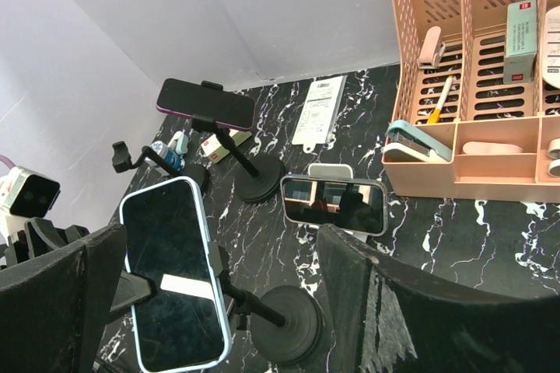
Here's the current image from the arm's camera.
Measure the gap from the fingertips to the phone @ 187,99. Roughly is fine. 397 mm
